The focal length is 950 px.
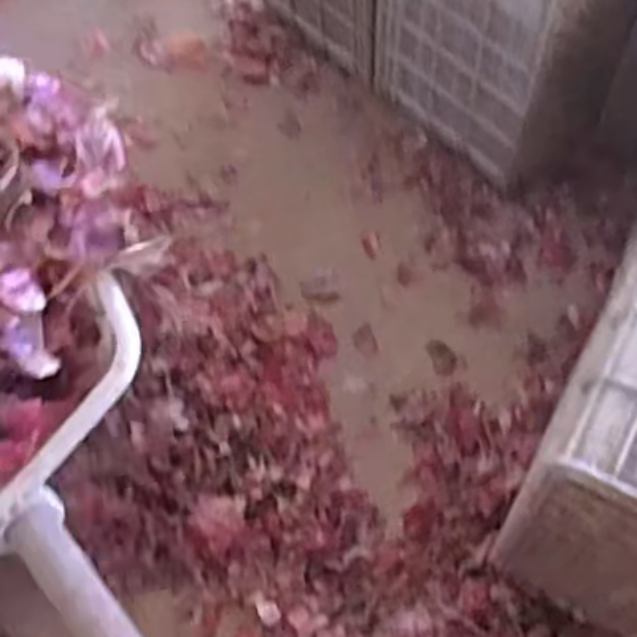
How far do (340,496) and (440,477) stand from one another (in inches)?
5.80

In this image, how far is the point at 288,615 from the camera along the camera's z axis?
1.26m

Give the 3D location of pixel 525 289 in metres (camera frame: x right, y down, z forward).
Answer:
(0.328, -0.046, 1.478)

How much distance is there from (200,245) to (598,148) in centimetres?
67.6

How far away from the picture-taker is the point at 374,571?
128.1 centimetres

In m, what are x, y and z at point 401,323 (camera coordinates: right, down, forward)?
(0.129, 0.007, 1.457)

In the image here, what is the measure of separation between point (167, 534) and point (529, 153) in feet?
2.51

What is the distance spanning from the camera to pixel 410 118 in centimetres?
159.3

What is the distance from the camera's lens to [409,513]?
1306mm

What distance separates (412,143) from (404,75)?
0.381ft

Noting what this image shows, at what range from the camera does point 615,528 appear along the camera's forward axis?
874mm

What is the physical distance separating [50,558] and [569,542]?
526 mm

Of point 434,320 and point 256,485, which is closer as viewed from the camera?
point 256,485

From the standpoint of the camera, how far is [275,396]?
52.16 inches

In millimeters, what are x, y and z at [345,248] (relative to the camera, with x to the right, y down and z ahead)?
(45, -113, 1522)

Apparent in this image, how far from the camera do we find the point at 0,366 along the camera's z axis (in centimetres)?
67.8

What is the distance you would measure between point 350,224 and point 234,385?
382 mm

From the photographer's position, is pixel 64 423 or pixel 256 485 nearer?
pixel 64 423

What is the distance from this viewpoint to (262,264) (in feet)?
4.94

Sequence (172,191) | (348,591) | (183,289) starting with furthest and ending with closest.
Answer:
1. (172,191)
2. (183,289)
3. (348,591)

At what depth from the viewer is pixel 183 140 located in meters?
1.61

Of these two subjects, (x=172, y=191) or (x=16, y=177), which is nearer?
(x=16, y=177)

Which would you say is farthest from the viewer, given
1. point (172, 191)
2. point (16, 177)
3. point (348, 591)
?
point (172, 191)
